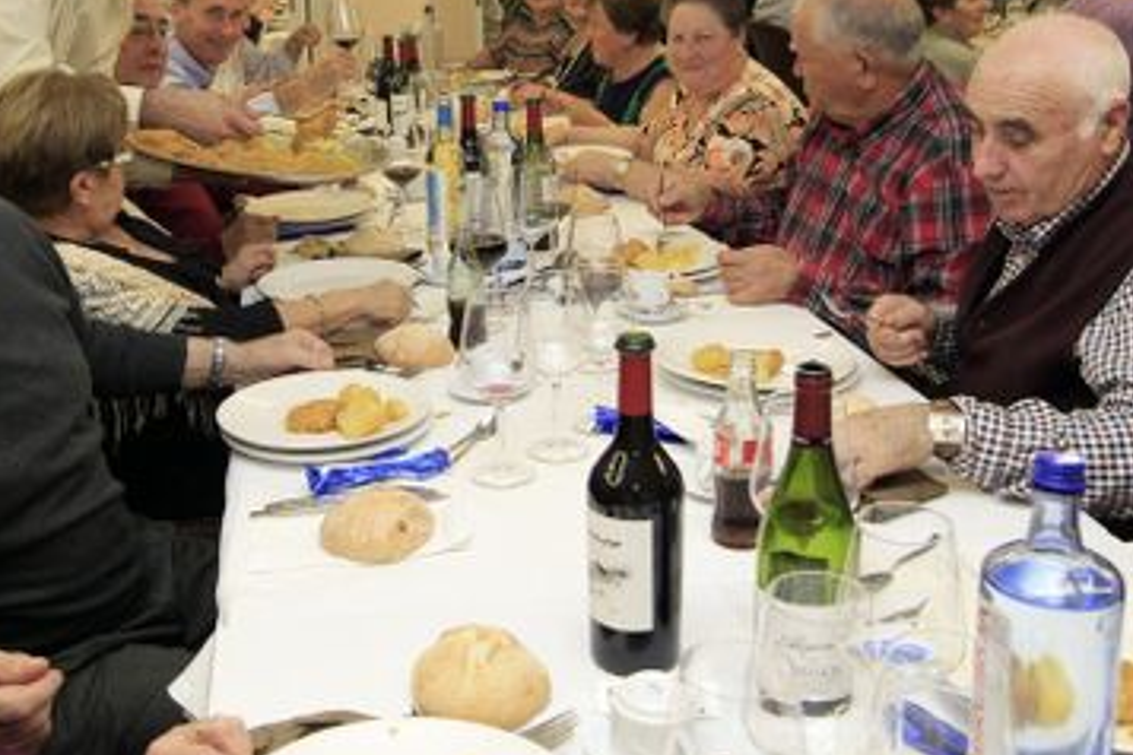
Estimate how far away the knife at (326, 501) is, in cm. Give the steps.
Edges: (251, 512), (443, 492)
Physical size across the view ≈ 23.8 cm
Apparent size = √((443 - 251)² + (512 - 492)²) = 193 px
Focal length ≈ 1360 px
Depth = focal length · physical size / apparent size = 1360 · 23.8 / 193 = 167.7 cm
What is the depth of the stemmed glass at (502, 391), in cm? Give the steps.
Edges: (496, 284), (499, 487)
Physical size across the view ≈ 28.3 cm
Apparent size = √((499 - 496)² + (487 - 284)²) = 203 px
Depth = focal length · physical size / apparent size = 1360 · 28.3 / 203 = 189.6 cm
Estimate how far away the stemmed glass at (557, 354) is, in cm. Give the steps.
Edges: (561, 270), (561, 464)
Physical size across the view ≈ 30.9 cm
Apparent size = 464 - 270 = 194 px
Depth = focal length · physical size / apparent size = 1360 · 30.9 / 194 = 216.6 cm
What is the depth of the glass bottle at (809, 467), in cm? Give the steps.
Edges: (808, 361), (808, 572)
Physical size across the view ≈ 21.0 cm
Apparent size = 572 - 361 = 211 px
Depth = focal length · physical size / apparent size = 1360 · 21.0 / 211 = 135.4 cm
